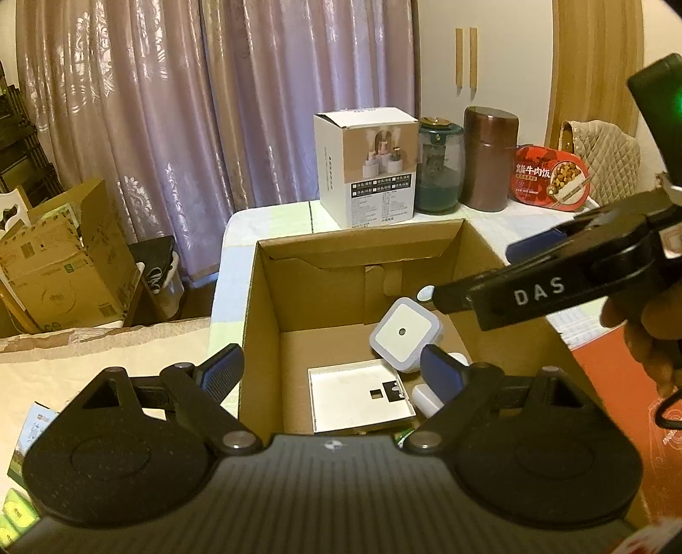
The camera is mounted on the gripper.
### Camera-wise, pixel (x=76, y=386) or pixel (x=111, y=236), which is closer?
Pixel (x=76, y=386)

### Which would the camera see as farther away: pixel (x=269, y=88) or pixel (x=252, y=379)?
Pixel (x=269, y=88)

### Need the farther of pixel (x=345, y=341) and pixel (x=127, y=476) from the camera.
Pixel (x=345, y=341)

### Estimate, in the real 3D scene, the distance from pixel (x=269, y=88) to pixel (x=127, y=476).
~1375 mm

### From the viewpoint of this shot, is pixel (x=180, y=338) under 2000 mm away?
Yep

